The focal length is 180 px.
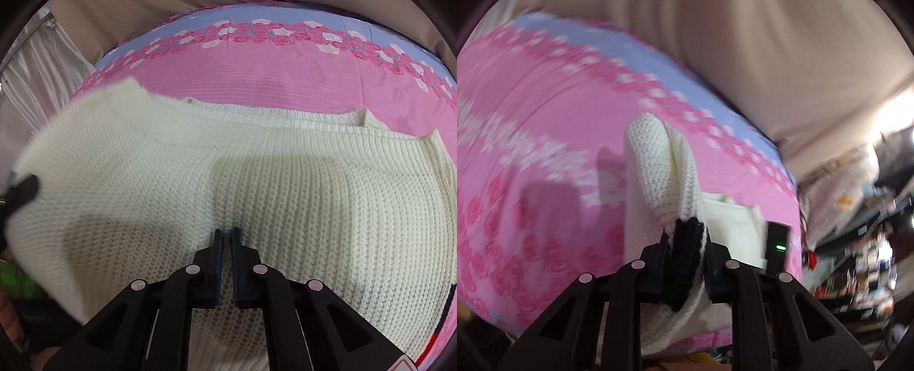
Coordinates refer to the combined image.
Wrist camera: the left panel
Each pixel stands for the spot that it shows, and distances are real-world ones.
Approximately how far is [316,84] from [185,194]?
201mm

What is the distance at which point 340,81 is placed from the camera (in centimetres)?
16.4

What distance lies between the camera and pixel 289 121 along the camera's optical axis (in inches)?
6.31

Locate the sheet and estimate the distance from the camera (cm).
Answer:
(286, 71), 18.9 cm

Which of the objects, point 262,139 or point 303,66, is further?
point 303,66

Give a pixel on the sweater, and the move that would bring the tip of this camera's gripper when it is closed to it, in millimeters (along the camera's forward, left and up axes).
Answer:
(286, 185), offset (-17, -36, 40)

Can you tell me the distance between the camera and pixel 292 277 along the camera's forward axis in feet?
0.287

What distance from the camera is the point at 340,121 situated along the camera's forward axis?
146 mm

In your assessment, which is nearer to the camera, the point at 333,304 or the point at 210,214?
the point at 333,304

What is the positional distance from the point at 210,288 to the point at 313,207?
0.253 feet

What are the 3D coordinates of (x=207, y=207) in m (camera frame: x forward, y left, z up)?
(0.120, 0.015, -0.011)

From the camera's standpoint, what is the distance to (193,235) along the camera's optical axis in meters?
0.114

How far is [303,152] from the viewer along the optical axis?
134 mm

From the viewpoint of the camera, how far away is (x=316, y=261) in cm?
8.7

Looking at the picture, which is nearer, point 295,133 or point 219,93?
point 295,133

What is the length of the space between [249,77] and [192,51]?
170mm

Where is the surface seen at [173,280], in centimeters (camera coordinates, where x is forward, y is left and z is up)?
(6.3, 2.3, -3.6)

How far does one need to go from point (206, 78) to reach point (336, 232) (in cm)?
25.6

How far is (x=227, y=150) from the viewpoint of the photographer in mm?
145
